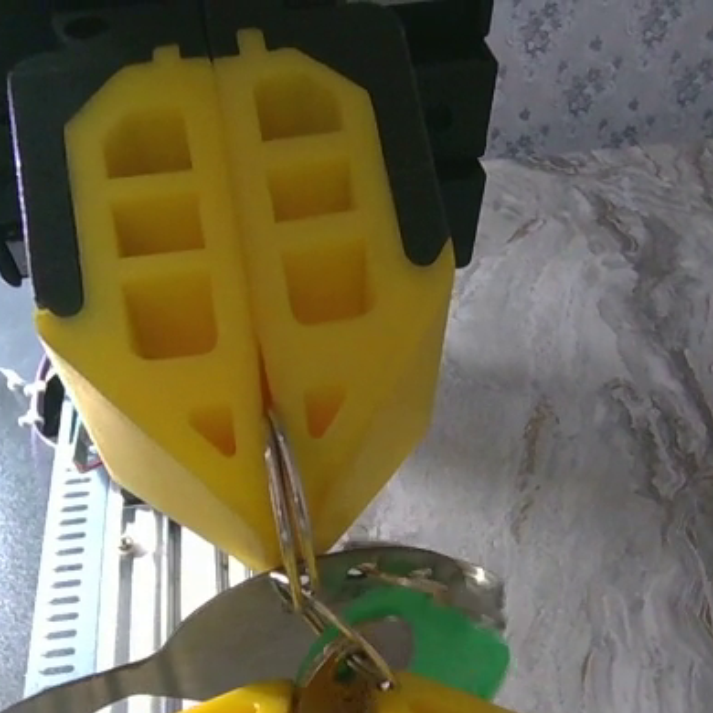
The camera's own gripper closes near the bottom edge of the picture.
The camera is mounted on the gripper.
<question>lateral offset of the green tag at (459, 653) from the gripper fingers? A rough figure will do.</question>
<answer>right by 18 millimeters</answer>
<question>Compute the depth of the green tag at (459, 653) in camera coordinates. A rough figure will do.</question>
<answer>103 millimeters</answer>
